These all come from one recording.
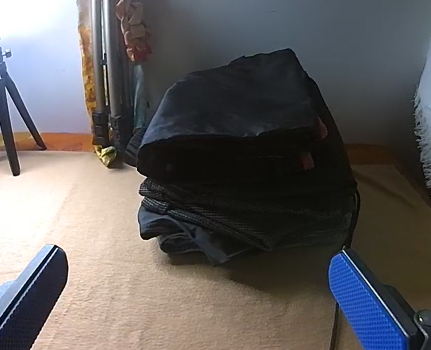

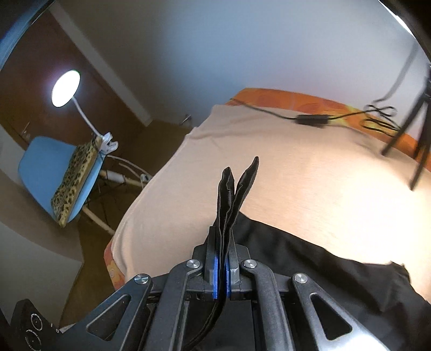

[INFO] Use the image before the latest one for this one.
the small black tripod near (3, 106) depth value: 460 mm
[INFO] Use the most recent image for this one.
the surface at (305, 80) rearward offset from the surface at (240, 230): 83 mm
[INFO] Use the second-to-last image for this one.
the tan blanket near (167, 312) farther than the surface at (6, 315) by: 245 mm
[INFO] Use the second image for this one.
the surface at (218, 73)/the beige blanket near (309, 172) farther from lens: the surface at (218, 73)
